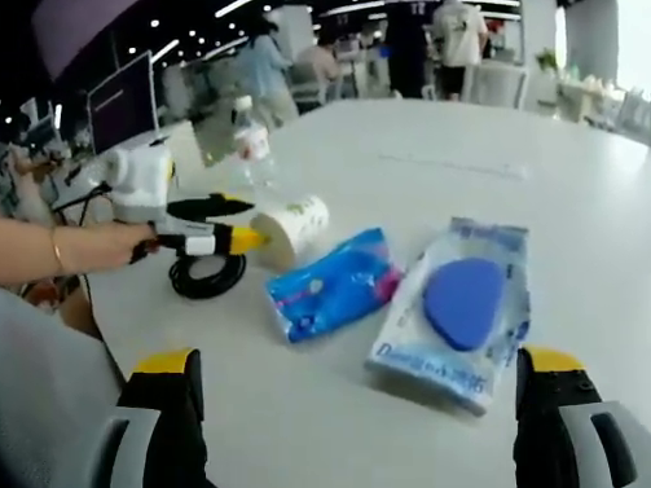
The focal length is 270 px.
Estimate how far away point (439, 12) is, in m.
1.82
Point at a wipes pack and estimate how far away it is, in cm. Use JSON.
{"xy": [456, 328], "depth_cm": 21.1}
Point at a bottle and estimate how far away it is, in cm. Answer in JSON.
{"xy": [251, 141], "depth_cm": 44.0}
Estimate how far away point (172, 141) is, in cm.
155.4
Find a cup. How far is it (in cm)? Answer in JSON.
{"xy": [294, 224], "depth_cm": 29.5}
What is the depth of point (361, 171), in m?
0.50
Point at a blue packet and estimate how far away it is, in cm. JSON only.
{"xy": [326, 295], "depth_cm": 24.9}
